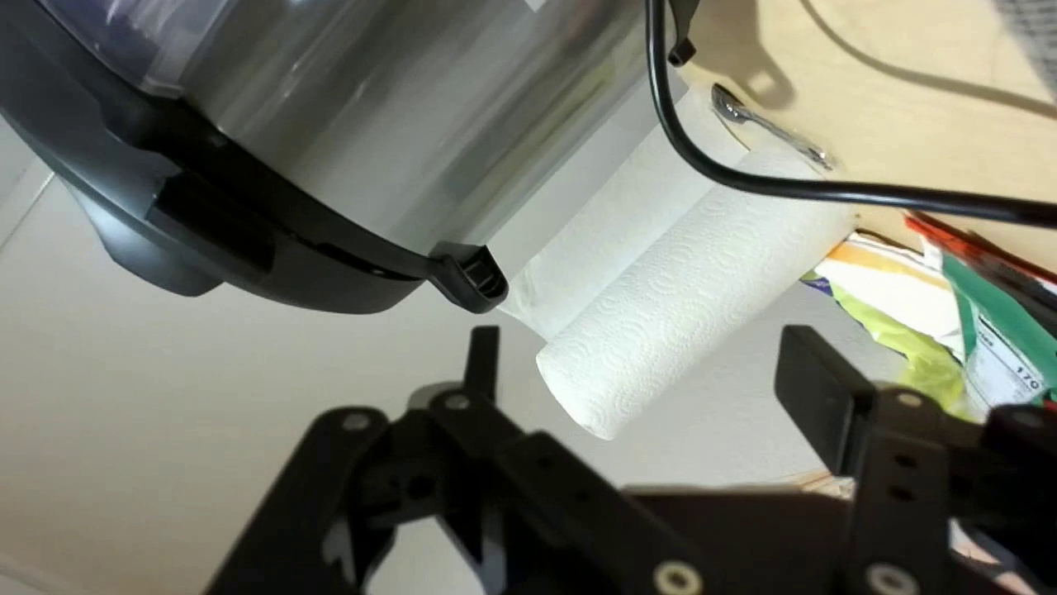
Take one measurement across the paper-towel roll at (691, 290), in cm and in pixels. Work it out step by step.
Actual size ≈ 10.1 cm
Opposite edges: (652, 245), (730, 334)
Size in pixels = √((730 - 652)² + (334 - 245)²) = 118 px
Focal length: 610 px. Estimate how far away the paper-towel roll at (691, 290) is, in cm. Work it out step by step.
Distance from the camera = focal length × actual size / size in pixels = 610 × 10.1 / 118 = 52.2 cm
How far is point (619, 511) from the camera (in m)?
0.082
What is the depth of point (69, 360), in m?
0.980
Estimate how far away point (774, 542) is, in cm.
8.6
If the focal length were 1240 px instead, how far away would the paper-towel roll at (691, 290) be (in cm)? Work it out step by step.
Distance from the camera = focal length × actual size / size in pixels = 1240 × 10.1 / 118 = 106.1 cm
